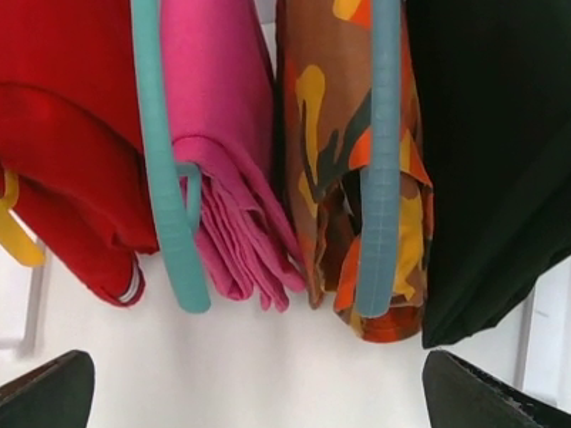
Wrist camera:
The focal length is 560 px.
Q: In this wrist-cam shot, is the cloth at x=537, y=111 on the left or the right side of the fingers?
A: right
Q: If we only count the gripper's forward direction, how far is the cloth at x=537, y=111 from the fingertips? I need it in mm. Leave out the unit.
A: 148
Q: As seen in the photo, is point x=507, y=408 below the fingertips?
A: yes
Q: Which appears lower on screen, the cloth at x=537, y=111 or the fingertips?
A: the fingertips
